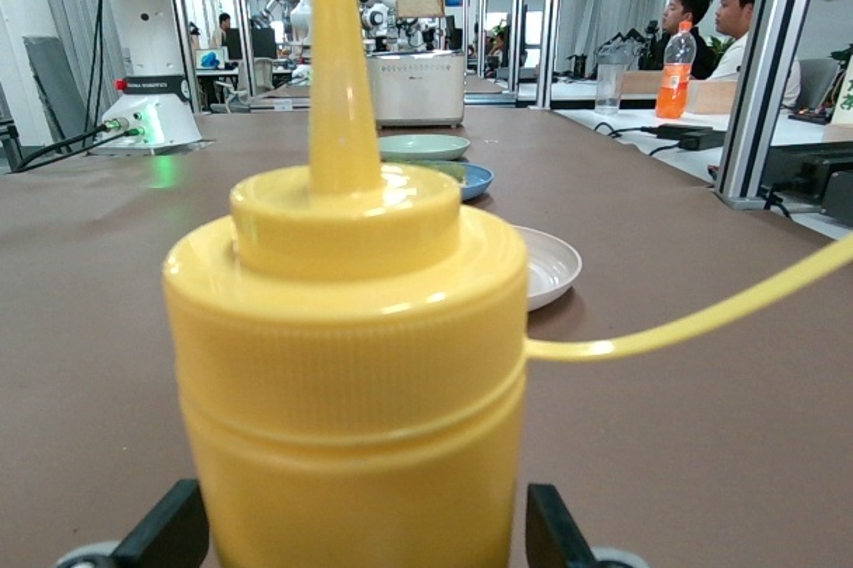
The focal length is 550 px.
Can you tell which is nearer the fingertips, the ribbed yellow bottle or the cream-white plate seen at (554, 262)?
The ribbed yellow bottle.
